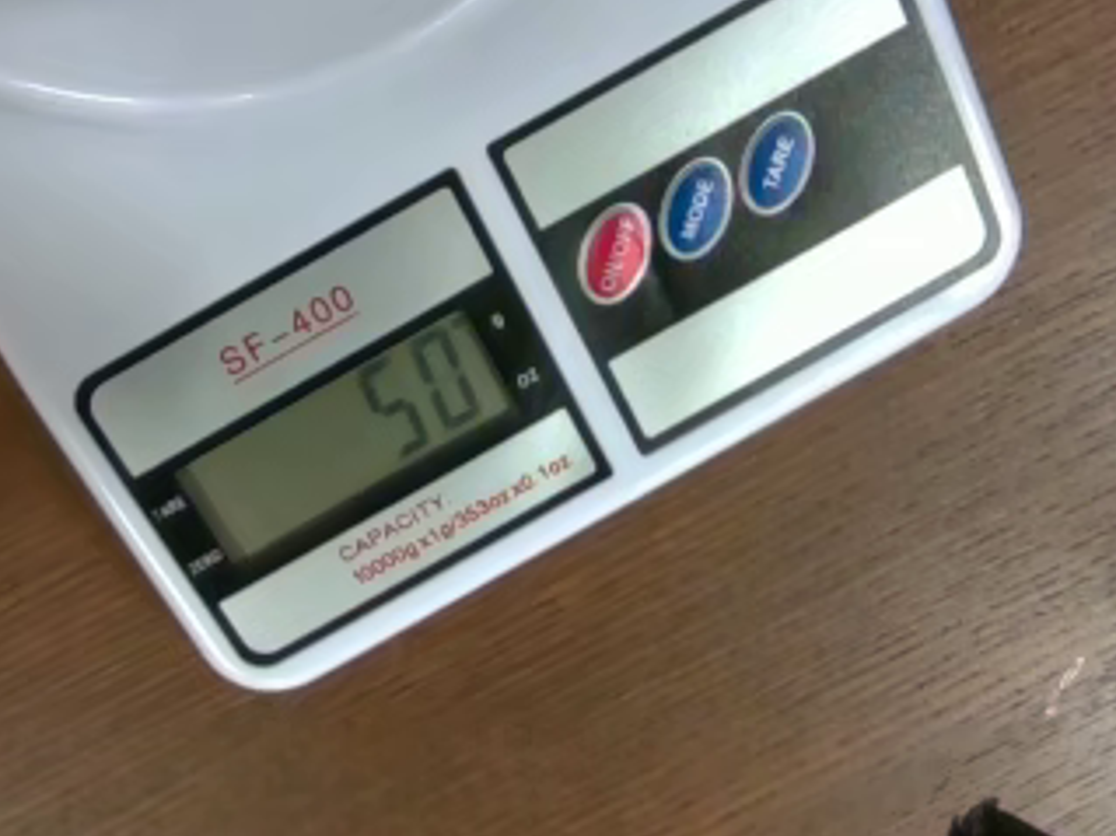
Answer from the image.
At what distance from the camera does the scale at 446,194 appear, in millimetres?
=> 172
How far apart are the display at 393,411 and the scale at 446,194 in real space, point to point, in millimetres?
=> 34
Let's figure out how wide the display at 393,411 is. Give it in millimetres.
=> 18
Tell me how long the display at 393,411 is, end to end. Give it in millimetres.
=> 51
